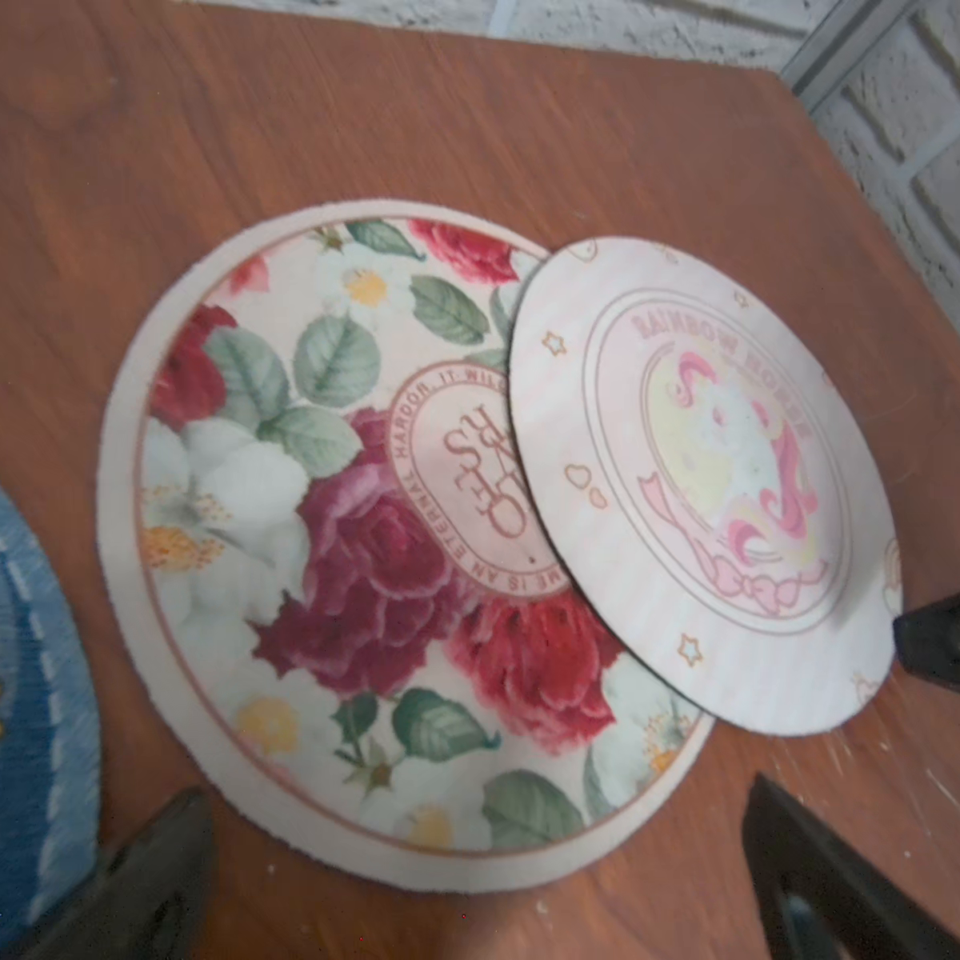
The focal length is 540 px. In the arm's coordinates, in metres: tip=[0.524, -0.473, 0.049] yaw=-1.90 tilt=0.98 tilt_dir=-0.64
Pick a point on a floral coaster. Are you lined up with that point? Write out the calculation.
Floral coaster: at (390, 682)
Where the gripper would land if it went straight down: (435, 789)
Gap right in the picture ≈ -0.011 m
Gap up in the picture ≈ 0.020 m
Picture right, in the arm's axes = (cos(yaw), sin(yaw)) = (cos(-1.90), sin(-1.90)) = (-0.323, -0.946)
Picture up, in the arm's axes = (-sin(yaw), cos(yaw)) = (0.946, -0.323)
Move = gap right * picture right + gap up * picture up = -0.011 * (-0.323, -0.946) + 0.020 * (0.946, -0.323) = (0.022, 0.004) m
Target = tip + move = (0.524, -0.473) + (0.022, 0.004) = (0.546, -0.469) m
Distance to move = sqrt(0.022^2 + 0.004^2) = 0.022 m
Lined up (within 0.02 m)? 0.022 >= 0.02, so no
